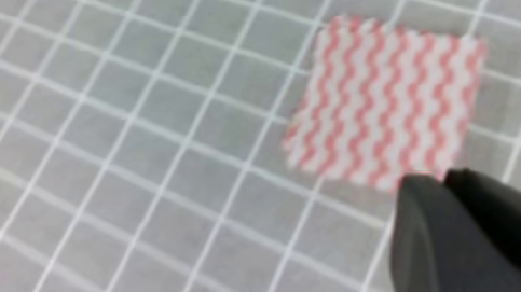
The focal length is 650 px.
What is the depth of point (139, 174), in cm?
44.9
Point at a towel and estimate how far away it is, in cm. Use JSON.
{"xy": [385, 103], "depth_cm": 41.2}
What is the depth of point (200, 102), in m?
0.457
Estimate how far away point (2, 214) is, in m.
0.468
